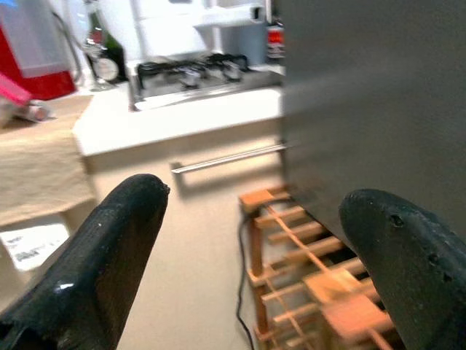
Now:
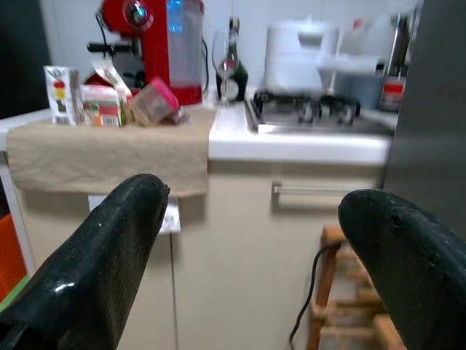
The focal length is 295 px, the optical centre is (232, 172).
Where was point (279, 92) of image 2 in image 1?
[162, 61]
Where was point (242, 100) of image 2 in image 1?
[124, 78]
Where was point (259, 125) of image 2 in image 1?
[137, 104]
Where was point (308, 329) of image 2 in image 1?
[252, 300]
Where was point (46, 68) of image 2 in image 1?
out of view
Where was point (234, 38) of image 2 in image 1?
[93, 4]
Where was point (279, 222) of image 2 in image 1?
[193, 205]
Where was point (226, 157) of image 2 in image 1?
[106, 150]
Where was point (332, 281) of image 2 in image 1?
[261, 248]
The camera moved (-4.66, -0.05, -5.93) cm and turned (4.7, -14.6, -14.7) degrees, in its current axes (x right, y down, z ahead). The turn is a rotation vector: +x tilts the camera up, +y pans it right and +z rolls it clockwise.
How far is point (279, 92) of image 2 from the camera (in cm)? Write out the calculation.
Match in image 1: (162, 61)
Lens distortion: small
Corrected for the turn = (162, 61) rotated by (-4.7, 14.6, 14.7) degrees = (264, 85)
Shift in x = 264 - 279 = -15 px
Pixels from centre = 264 - 232 = 32 px
Depth = (focal length * move right - pixels from centre * move ahead) / shift = (295 * (-4.66) - 32 * (-5.93)) / (-15) = (-1374.7 - (-189.76)) / (-15) = -1184.94 / (-15) = 79.0 cm
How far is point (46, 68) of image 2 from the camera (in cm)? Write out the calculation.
Match in image 1: out of view, so can't triangulate
Estimated depth: about 49.2 cm
